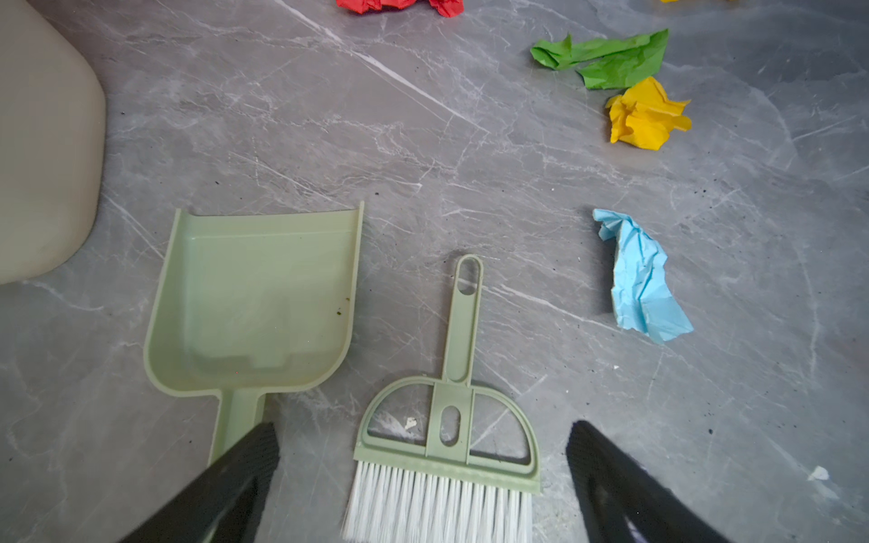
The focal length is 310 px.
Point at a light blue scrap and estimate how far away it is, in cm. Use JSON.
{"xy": [647, 310], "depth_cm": 19.0}
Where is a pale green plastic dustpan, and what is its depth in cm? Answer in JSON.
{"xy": [251, 315], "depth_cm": 20.5}
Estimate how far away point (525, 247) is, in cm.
21.8
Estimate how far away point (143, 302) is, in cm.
20.7
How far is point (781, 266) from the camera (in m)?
0.215
